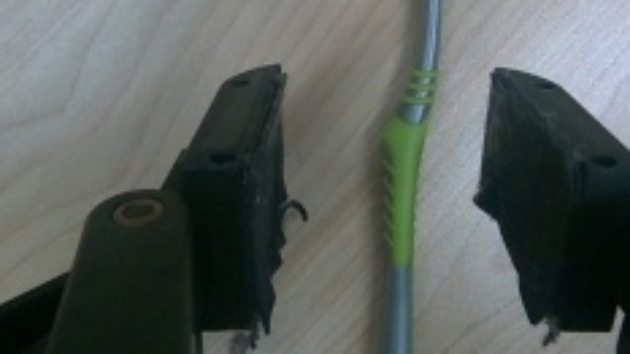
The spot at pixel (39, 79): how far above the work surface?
0.0 inches.
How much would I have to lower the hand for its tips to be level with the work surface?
1.8 inches.
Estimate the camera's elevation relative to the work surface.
6.3 inches.
